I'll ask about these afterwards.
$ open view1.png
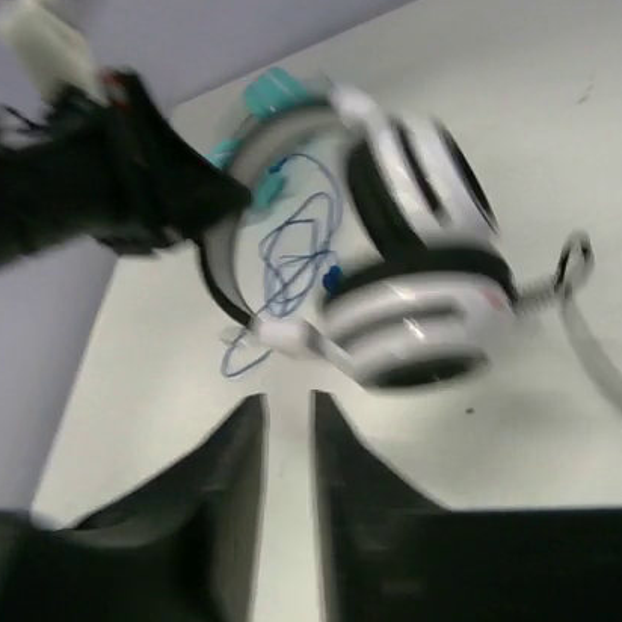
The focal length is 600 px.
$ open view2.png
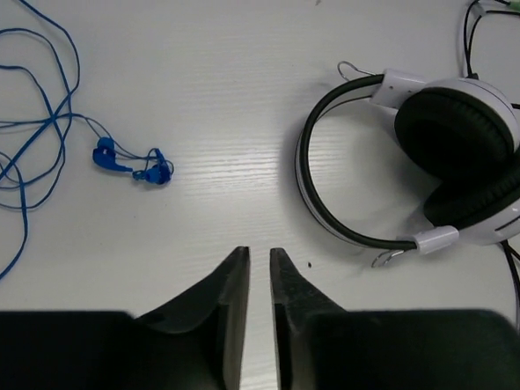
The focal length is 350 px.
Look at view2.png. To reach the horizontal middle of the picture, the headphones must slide left.
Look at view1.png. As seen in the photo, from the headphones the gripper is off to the left.
